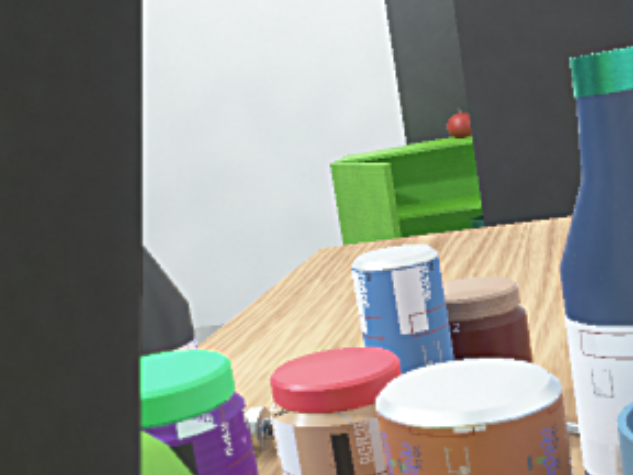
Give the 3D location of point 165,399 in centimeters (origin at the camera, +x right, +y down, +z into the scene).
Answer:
(-5.9, 6.3, 35.6)

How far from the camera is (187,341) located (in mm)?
499

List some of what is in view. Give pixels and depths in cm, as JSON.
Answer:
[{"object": "bottle", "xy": [627, 280], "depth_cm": 41.3}, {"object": "jar", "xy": [335, 451], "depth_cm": 46.1}]

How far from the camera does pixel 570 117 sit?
161.0 cm

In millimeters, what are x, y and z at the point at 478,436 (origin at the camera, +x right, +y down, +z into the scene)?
(60, 75, 354)

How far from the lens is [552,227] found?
134.7 cm

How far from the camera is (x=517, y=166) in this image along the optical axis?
1.644 m

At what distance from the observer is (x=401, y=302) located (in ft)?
1.833

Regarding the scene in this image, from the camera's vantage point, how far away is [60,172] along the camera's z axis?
21.6cm

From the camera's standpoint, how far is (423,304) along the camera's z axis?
1.842 ft

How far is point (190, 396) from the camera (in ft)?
1.180
